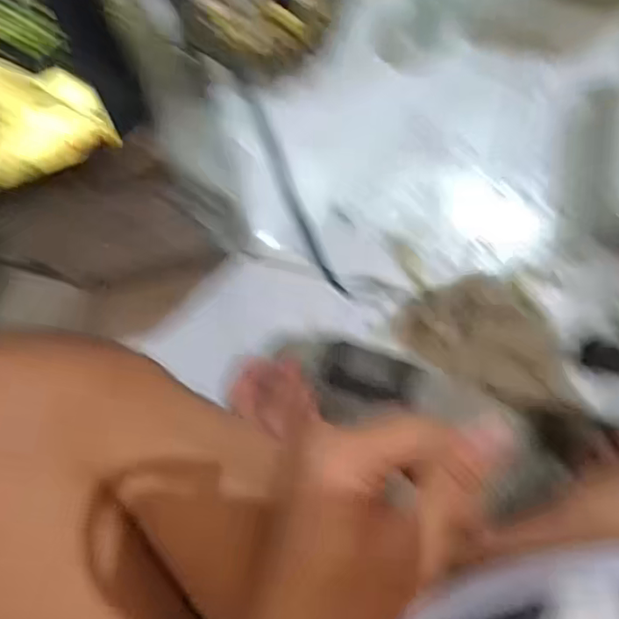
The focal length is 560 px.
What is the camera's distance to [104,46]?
233 millimetres

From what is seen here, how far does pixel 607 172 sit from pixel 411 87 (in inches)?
6.81

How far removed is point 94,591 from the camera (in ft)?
0.791

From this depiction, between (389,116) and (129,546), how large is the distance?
1.237 ft

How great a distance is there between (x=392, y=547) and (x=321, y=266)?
0.288 m

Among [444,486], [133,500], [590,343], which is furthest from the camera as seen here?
[590,343]

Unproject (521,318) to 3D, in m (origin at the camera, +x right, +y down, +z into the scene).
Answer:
(0.166, 0.007, 0.443)

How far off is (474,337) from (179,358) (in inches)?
9.35

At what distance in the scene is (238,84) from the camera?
0.481m

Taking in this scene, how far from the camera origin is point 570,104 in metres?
0.452

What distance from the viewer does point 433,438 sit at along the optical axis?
0.731ft

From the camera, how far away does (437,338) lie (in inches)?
17.66

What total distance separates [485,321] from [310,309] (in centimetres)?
13.9

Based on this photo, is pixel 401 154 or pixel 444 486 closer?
pixel 444 486

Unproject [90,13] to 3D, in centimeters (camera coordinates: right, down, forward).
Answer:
(-8.7, -11.8, 22.6)

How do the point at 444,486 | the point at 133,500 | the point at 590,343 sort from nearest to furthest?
the point at 444,486 < the point at 133,500 < the point at 590,343

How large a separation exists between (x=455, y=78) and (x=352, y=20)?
0.321ft

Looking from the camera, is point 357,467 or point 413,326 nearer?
point 357,467

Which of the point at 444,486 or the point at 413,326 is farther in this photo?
the point at 413,326

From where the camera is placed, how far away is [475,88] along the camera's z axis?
46.9 cm

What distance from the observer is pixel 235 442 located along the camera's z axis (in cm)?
29.0

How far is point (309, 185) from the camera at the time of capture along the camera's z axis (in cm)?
47.3

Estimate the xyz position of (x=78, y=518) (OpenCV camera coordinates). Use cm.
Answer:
(-9.9, 9.0, 24.3)
